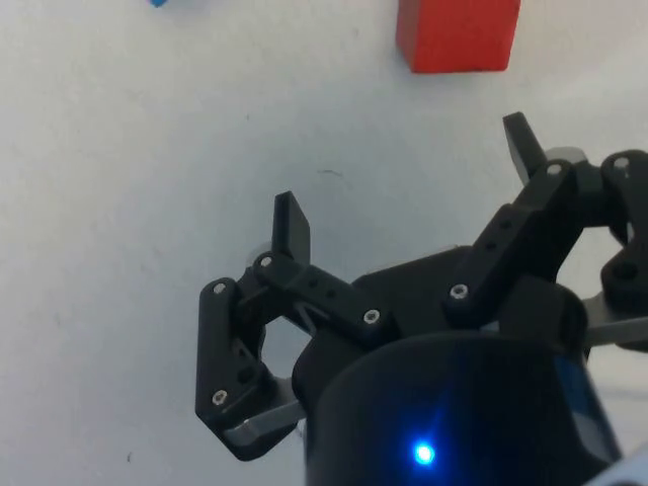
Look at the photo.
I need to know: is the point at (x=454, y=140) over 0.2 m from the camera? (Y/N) Y
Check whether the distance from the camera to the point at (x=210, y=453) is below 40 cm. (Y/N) N
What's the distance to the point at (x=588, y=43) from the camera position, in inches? From the lens, the point at (x=588, y=43) is about 14 in away.
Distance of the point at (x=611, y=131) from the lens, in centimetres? Relative to the camera, the point at (x=611, y=131) sits at a depth of 39 cm.
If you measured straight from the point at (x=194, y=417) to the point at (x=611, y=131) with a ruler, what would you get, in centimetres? The real-world distance between the point at (x=194, y=417) and the point at (x=611, y=131) is approximately 40 cm.
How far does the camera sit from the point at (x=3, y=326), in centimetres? Along the camera's viewing axis, the point at (x=3, y=326) is 46 cm out.
